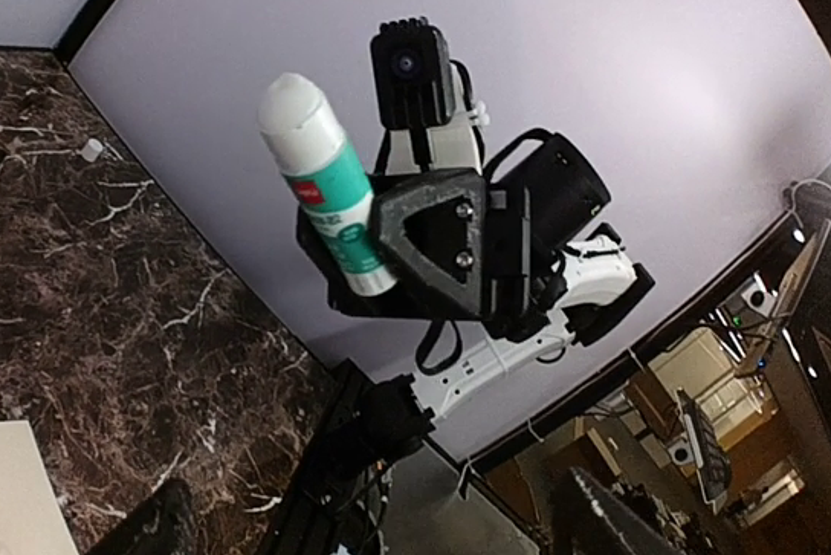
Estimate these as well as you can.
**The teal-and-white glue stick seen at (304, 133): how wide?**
2.3 cm

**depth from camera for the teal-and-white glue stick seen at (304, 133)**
14.4 cm

